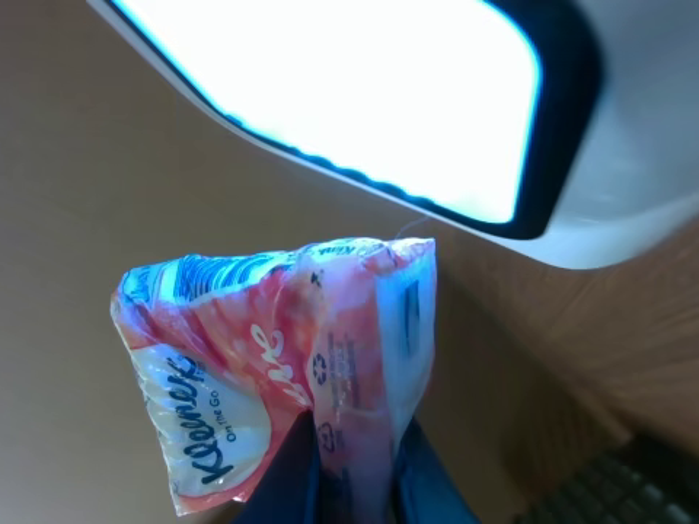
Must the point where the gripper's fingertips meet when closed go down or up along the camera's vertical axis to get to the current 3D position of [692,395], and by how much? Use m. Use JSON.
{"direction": "down", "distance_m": 0.050}

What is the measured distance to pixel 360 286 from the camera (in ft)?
0.23

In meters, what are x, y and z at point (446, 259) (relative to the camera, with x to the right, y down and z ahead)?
(0.133, -0.003, 0.645)

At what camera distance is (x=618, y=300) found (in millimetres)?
272

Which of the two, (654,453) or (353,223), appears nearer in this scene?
(353,223)

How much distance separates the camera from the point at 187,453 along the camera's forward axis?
0.10 meters

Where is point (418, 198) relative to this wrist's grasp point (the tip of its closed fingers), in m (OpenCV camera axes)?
(0.013, -0.048, 0.008)

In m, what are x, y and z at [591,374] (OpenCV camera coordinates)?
(0.254, 0.118, 0.487)

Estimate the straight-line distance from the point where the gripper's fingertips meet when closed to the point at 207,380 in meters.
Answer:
0.03

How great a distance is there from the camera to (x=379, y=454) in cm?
7.2

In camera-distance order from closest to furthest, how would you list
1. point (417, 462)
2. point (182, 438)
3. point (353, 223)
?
point (417, 462)
point (182, 438)
point (353, 223)

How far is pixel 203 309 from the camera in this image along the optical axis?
0.10m

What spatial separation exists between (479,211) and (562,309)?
330mm

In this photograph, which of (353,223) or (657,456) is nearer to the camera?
(353,223)

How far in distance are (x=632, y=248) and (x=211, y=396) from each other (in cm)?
18.5

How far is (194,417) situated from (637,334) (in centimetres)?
28.3

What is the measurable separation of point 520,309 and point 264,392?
1.556ft

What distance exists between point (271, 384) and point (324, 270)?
33mm

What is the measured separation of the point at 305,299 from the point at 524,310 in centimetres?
47.5

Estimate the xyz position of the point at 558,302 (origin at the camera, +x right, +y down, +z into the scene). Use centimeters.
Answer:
(16.8, 3.2, 37.5)

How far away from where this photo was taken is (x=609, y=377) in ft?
1.42

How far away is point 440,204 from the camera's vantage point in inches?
3.95

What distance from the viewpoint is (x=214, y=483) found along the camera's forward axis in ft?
0.35

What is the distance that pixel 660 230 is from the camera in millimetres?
175

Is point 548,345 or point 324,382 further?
point 548,345

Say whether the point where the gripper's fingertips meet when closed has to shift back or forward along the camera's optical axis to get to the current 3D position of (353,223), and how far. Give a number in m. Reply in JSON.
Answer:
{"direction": "forward", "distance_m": 0.289}

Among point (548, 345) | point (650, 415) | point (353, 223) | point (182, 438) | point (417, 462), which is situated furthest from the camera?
point (548, 345)
